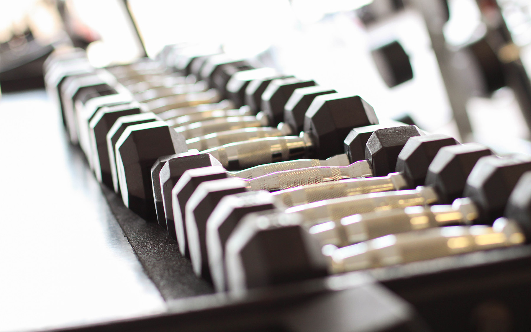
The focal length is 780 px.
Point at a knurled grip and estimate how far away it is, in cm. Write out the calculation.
Location: (421, 246)
Opposite edges: (332, 258), (520, 231)
Span in the image = √((520 − 332)² + (258 − 231)²) = 190 px
Actual span ≈ 13.4 cm
Depth = focal length × actual span ÷ span in the image = 780 × 13.4 ÷ 190 = 55.0 cm
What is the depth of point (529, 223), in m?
0.54
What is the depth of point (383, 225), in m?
0.59
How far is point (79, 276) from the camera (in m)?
0.64
